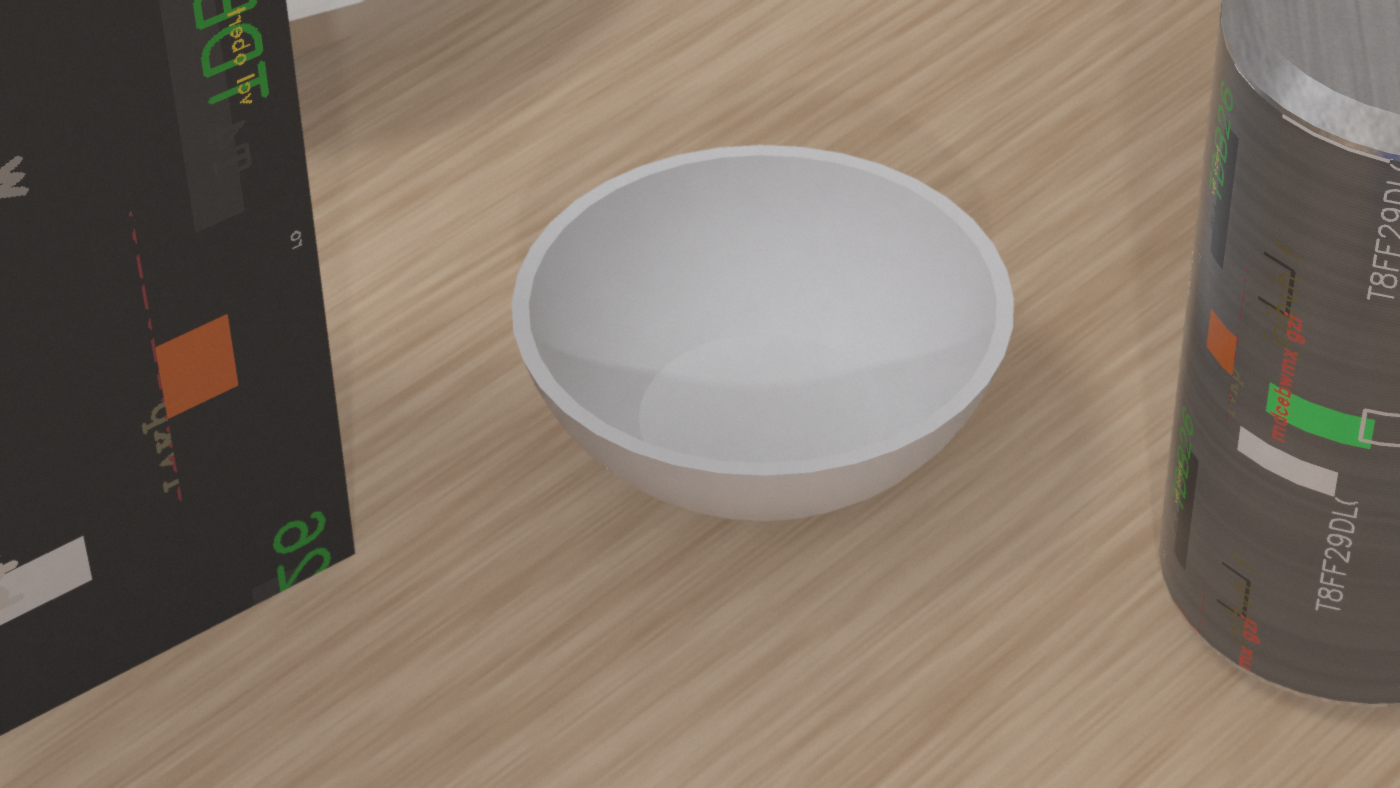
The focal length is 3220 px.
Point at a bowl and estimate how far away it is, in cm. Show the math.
Location: (762, 327)
Endpoints: (513, 322), (1007, 344)
Size in the image = sqrt((1007 - 513)**2 + (344 - 322)**2) = 494 px
True size ~ 8.6 cm
Distance from the camera = focal length * true size / size in the image = 3220 * 8.6 / 494 = 56.1 cm
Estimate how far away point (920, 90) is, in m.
0.66
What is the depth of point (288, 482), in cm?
54.3
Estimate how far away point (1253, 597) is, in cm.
52.4
